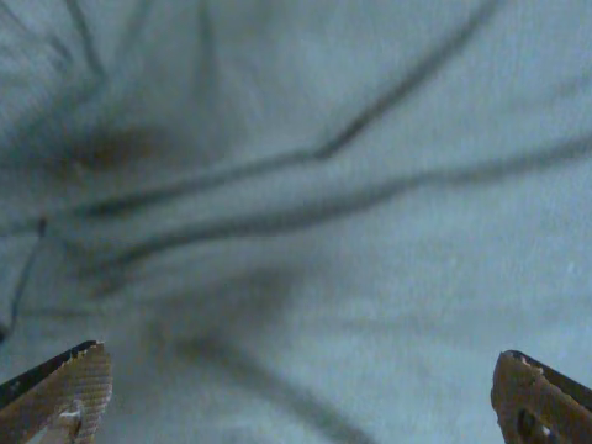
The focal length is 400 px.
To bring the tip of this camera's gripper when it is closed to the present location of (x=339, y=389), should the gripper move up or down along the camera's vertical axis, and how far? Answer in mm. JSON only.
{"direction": "down", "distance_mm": 64}

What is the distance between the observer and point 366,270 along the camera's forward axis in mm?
222

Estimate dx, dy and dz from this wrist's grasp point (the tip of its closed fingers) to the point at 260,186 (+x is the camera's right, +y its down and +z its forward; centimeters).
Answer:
(-1.9, -5.2, 11.3)

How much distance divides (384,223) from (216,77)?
0.378 feet

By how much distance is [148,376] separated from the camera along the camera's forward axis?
0.715 ft

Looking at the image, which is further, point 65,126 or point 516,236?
point 516,236

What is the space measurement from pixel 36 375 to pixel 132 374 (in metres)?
0.16

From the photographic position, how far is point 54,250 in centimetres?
20.1

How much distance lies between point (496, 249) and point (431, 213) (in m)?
0.05

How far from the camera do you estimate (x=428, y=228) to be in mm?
222

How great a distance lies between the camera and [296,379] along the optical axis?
22.8cm

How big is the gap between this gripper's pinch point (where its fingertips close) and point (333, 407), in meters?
0.16

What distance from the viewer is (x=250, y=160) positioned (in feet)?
0.67

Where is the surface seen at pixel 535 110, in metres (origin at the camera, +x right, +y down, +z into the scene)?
(0.133, -0.062, 0.218)

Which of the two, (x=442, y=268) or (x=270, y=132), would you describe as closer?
(x=270, y=132)

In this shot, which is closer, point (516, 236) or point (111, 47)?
point (111, 47)

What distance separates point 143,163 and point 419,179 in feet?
0.47

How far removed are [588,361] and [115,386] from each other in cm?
28.7

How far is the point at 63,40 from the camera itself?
18.6 centimetres

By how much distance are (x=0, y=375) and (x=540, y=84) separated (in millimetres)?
327

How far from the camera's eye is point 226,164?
0.20 meters

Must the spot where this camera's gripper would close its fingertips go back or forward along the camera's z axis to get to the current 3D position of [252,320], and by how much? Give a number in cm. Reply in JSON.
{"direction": "forward", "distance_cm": 12.4}

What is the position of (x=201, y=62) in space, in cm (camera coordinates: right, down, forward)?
(-4.6, -7.7, 19.5)

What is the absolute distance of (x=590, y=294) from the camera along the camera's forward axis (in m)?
0.24

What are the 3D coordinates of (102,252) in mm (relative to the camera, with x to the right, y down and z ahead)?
(-98, 15, 204)
